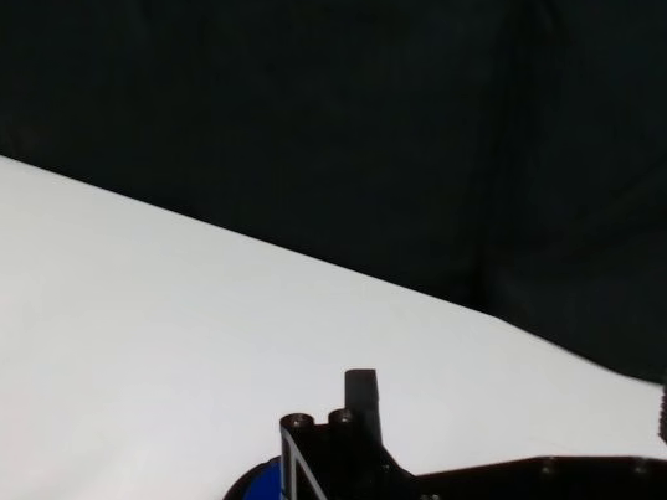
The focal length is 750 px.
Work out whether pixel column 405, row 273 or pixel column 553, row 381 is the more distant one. pixel column 405, row 273
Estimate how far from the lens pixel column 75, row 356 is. 36.2 centimetres
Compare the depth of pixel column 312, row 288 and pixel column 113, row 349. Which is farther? pixel column 312, row 288
